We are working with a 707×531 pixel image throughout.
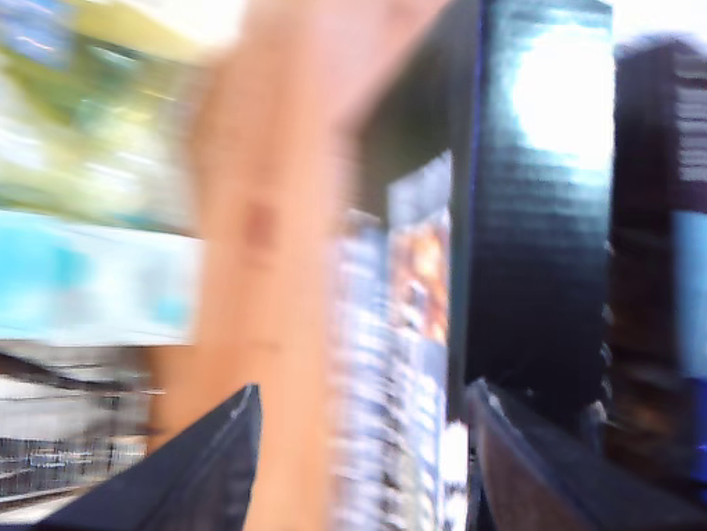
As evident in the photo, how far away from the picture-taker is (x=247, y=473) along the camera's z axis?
0.389 ft

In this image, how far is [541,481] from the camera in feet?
0.311

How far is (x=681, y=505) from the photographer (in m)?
0.083

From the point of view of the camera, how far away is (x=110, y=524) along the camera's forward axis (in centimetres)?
7.8

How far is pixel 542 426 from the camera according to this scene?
4.22 inches

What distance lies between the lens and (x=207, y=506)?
99 millimetres

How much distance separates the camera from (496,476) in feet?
0.379

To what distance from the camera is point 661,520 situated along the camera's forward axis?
0.078 meters

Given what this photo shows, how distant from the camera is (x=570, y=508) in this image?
86 millimetres
